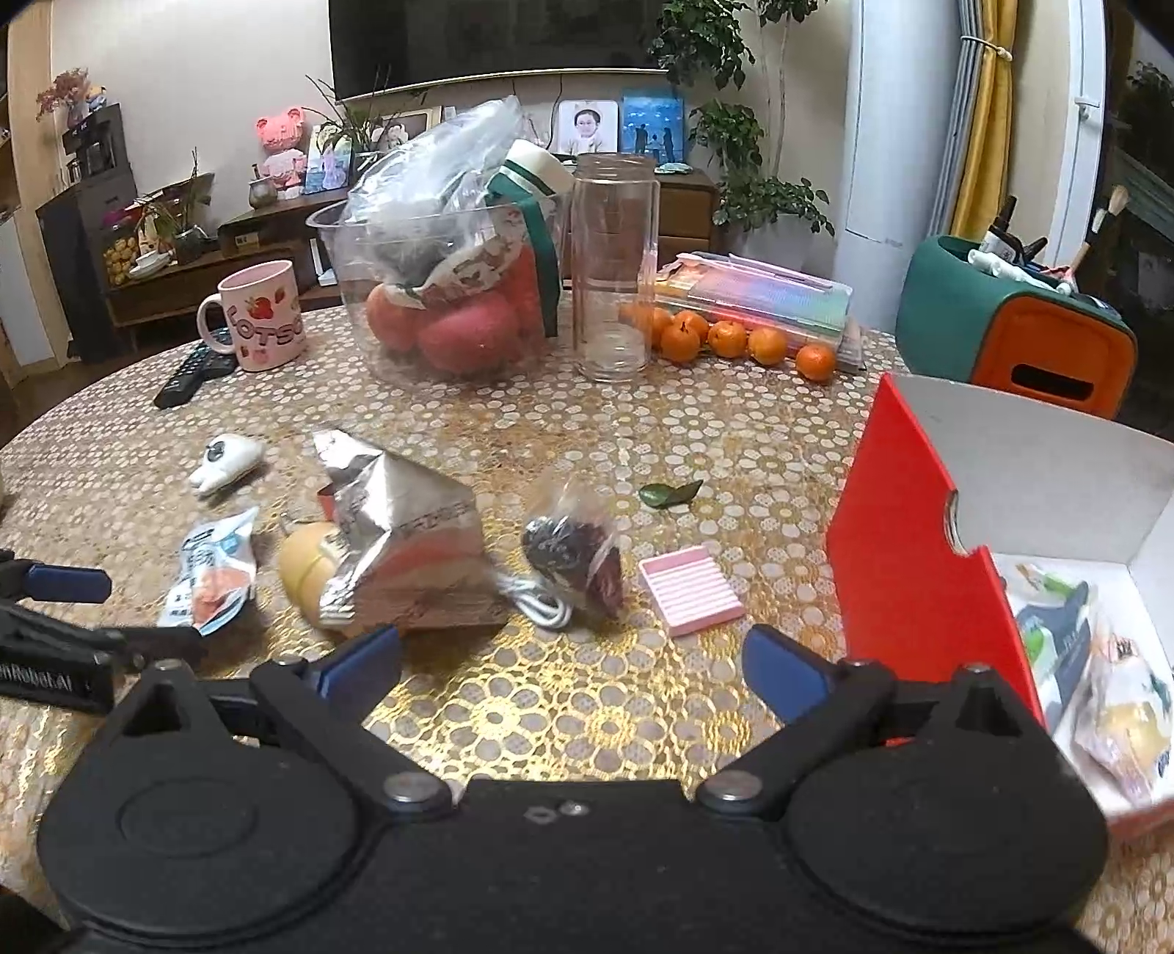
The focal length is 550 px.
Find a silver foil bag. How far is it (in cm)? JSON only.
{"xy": [400, 543], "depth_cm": 20.2}
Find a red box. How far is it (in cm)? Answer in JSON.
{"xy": [902, 557], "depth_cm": 18.9}
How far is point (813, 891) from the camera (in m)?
0.039
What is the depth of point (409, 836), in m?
0.047
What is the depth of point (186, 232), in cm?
156.2
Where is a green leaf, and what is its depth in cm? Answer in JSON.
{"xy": [668, 492], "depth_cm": 31.6}
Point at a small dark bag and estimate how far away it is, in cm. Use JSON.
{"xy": [576, 546], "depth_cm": 22.9}
